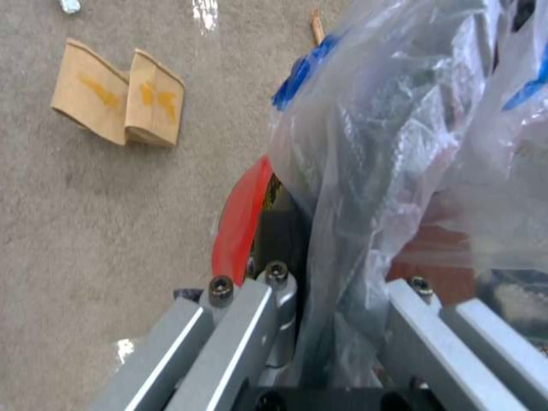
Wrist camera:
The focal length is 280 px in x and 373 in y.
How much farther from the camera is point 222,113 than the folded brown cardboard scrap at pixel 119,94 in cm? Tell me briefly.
Point 222,113 is farther by 8.0 centimeters.

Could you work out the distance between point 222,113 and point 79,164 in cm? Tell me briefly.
Somewhere around 21.0 centimeters.

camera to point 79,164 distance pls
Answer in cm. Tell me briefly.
Maybe 38.4 centimeters.

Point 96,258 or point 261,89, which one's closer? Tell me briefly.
Point 96,258, it seems.

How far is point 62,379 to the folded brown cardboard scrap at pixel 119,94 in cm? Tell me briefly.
Around 28.5 centimeters.

